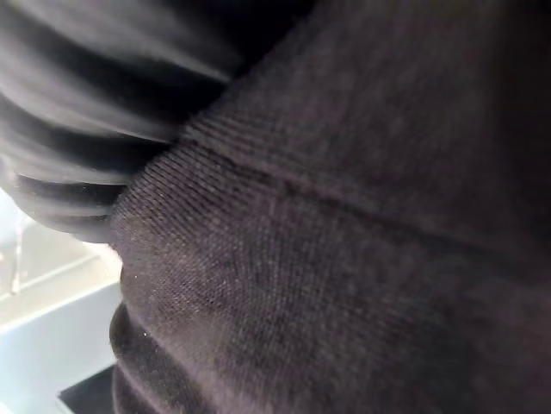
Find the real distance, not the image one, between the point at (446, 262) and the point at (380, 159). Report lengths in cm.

It's about 1.8 cm.

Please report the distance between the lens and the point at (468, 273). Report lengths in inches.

The camera is 1.4 in from the point at (468, 273).

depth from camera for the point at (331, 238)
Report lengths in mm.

About 43 mm from the camera.

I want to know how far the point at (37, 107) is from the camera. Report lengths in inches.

Somewhere near 1.9 in.

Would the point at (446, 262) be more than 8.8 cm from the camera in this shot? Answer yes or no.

no

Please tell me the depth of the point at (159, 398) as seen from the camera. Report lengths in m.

The depth is 0.074 m.

